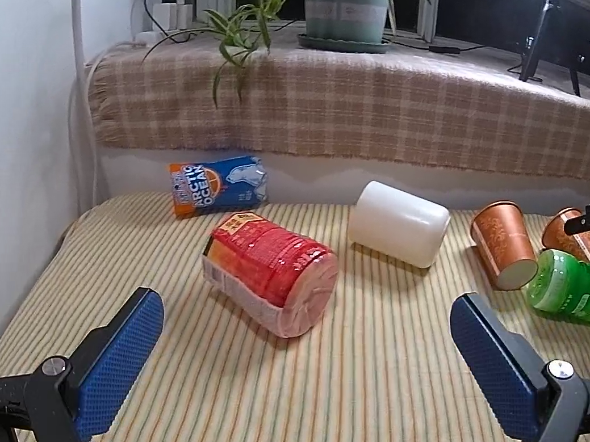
Switching this landscape shot to portrait by rotating it 90 degrees to the left, is the white cup above or below the blue-orange packet @ (230,182)? Answer: above
For an arm entering from the right edge of the camera's view, which of the white cup or the blue-orange packet @ (230,182) is first in line? Answer: the white cup
